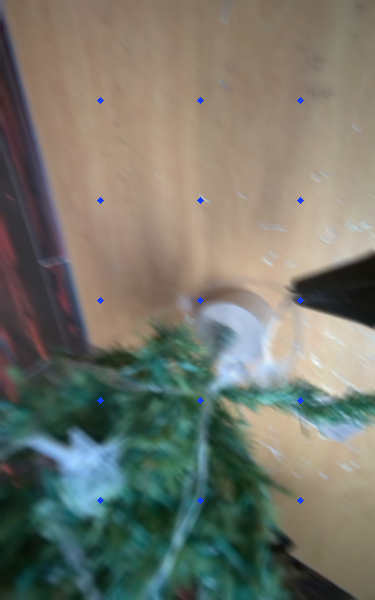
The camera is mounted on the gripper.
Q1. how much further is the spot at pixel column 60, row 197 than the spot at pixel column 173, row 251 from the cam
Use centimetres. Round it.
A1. 8

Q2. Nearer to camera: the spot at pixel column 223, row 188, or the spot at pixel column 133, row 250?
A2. spot at pixel column 223, row 188

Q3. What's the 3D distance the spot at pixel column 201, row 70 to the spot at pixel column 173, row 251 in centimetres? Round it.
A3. 20

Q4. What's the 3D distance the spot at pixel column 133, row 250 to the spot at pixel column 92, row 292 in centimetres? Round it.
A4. 17

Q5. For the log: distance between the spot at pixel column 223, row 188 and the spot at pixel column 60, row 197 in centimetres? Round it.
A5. 31

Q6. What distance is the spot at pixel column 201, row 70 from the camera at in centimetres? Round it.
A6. 23

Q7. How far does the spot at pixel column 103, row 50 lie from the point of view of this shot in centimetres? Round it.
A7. 27

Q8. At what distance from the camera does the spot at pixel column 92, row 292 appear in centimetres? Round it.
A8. 47

